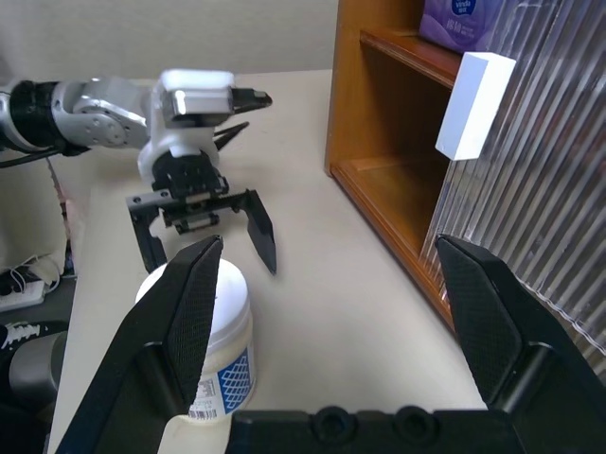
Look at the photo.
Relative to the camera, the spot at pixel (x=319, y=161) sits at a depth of 49.5 cm.
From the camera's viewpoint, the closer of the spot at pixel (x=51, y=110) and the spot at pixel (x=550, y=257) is the spot at pixel (x=550, y=257).
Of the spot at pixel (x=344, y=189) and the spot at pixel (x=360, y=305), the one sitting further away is the spot at pixel (x=344, y=189).
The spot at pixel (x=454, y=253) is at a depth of 9.9 cm.
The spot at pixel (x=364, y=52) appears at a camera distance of 36.2 cm.
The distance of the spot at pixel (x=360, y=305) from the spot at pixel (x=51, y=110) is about 30.9 cm.
